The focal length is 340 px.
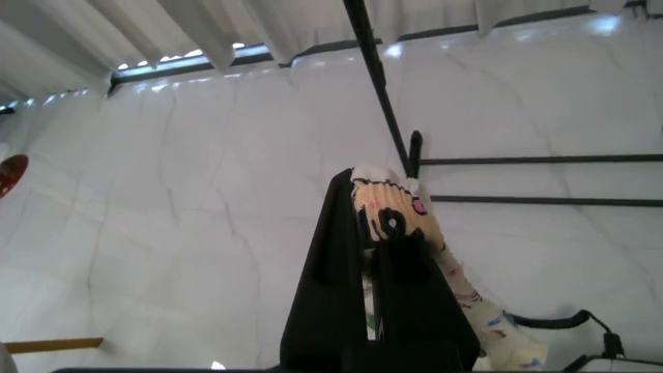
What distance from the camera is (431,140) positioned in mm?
1220

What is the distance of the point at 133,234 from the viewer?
151.2 centimetres

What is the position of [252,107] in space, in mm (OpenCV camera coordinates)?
(-390, -409, 1669)

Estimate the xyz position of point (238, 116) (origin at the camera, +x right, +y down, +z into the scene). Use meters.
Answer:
(-0.458, -0.363, 1.672)

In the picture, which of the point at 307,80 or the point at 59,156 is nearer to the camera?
the point at 307,80

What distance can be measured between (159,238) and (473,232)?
4.124 feet

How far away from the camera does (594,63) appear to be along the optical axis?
44.84 inches

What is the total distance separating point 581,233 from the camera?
90.3 cm

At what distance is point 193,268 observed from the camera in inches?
51.21

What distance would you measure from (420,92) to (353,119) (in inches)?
11.28

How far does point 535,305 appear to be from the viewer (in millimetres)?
863

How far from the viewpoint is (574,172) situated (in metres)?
0.985

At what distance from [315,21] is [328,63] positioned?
0.200 meters

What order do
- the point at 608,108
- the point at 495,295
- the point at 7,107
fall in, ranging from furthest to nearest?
the point at 7,107, the point at 608,108, the point at 495,295

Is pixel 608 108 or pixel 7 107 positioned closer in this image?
pixel 608 108

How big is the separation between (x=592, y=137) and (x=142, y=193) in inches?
72.52

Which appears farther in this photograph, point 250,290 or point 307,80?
point 307,80

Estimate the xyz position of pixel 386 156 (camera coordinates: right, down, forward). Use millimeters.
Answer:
(210, -120, 1253)

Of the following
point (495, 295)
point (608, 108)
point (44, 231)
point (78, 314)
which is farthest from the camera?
point (44, 231)

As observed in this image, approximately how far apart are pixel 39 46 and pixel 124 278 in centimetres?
148.1

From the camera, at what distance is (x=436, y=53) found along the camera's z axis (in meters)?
1.418

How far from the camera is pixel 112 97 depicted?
221.9 cm

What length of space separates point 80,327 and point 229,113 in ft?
3.717
